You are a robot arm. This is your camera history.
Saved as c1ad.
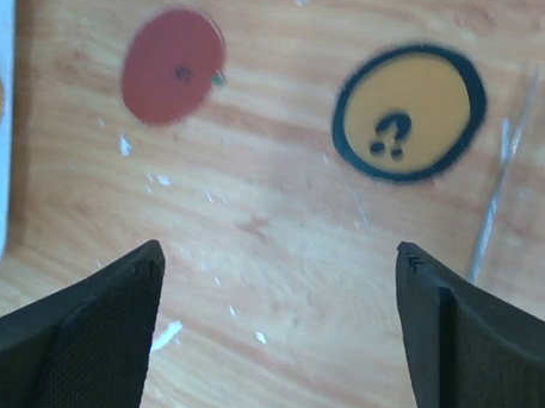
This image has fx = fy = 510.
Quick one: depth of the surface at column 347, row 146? 12.3 inches
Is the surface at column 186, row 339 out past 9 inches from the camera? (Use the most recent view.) yes
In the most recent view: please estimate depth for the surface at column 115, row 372 4.3 inches
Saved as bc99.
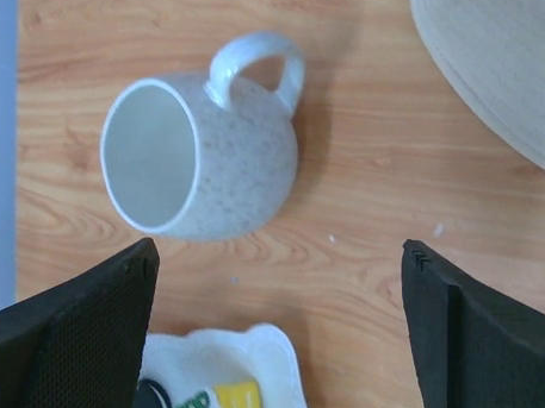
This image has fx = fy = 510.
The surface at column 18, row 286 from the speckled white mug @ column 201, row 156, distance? 14.7 inches
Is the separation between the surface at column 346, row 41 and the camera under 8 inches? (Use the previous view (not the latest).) no
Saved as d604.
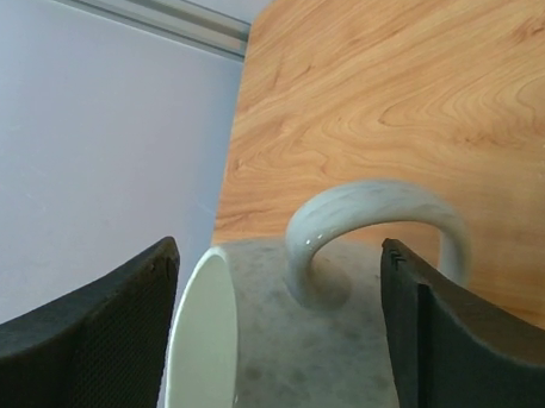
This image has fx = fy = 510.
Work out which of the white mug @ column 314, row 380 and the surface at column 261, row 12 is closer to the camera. the white mug @ column 314, row 380
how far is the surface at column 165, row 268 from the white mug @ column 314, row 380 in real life 1.9 inches
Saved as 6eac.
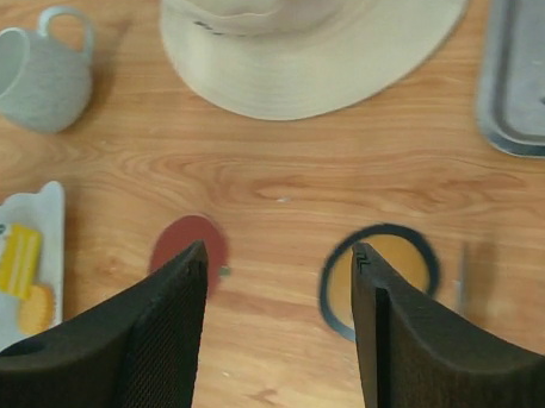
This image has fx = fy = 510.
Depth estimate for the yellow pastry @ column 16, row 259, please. 19.7 inches
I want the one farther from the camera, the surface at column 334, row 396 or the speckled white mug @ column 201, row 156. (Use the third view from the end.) the surface at column 334, row 396
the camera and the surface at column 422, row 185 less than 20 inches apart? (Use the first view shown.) yes
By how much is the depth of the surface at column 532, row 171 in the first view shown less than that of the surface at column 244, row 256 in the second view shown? 2.7 inches
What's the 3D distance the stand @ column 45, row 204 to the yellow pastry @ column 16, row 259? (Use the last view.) 2.4 inches
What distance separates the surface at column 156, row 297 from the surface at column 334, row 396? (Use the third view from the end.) 6.3 inches
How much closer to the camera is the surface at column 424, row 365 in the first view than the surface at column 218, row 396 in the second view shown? 8.0 inches
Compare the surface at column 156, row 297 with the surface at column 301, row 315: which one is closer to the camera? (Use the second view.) the surface at column 301, row 315
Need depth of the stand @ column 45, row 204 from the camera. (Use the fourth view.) 20.5 inches
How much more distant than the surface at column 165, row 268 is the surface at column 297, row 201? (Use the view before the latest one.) 7.5 inches
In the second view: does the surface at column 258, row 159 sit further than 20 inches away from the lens no
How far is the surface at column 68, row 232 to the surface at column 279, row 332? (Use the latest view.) 10.1 inches
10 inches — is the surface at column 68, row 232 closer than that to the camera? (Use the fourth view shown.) no
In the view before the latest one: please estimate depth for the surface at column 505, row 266 6.6 inches
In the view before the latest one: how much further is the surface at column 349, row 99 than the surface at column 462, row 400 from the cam 8.4 inches
